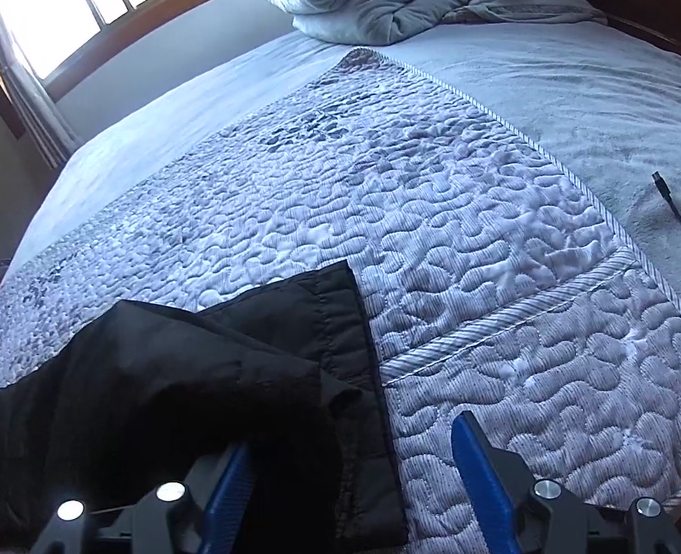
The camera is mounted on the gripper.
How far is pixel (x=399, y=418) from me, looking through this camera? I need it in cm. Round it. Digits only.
21
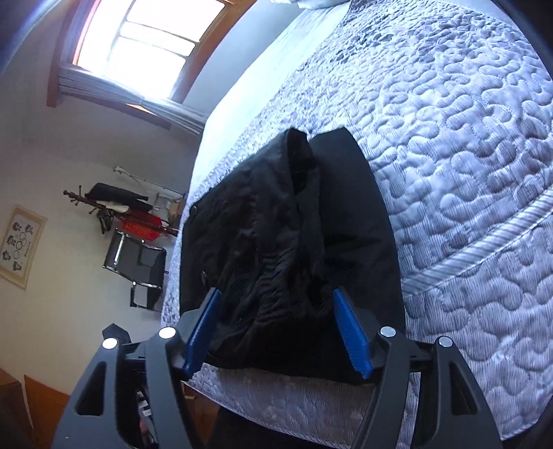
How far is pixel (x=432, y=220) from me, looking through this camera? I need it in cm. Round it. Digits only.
13
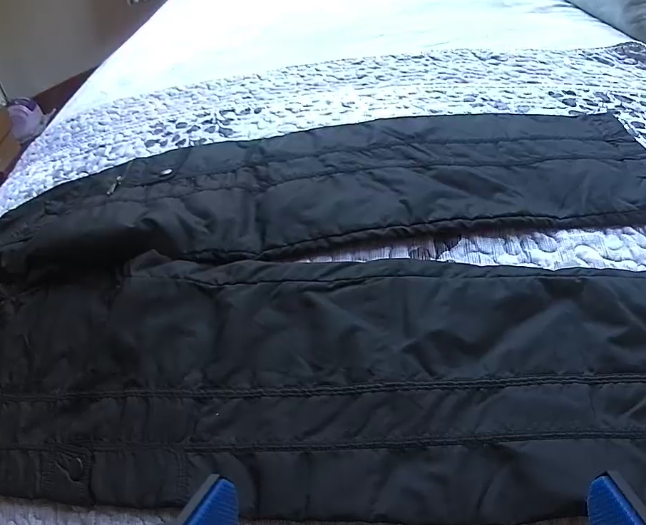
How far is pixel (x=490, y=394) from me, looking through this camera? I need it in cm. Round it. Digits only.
26
